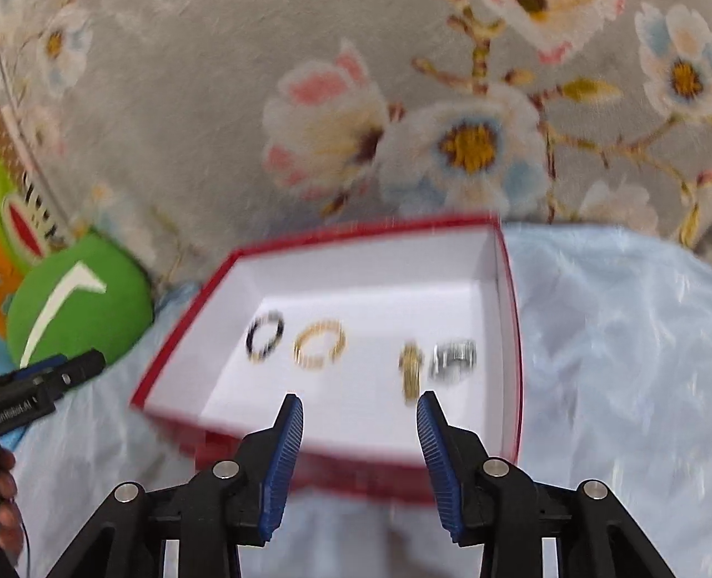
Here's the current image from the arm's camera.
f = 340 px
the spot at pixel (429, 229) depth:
34.8 cm
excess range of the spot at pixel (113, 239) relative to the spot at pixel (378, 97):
21.2 cm
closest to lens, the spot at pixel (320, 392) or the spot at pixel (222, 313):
the spot at pixel (320, 392)
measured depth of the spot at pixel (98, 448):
33.2 cm
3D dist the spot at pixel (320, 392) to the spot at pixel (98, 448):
33.5 cm
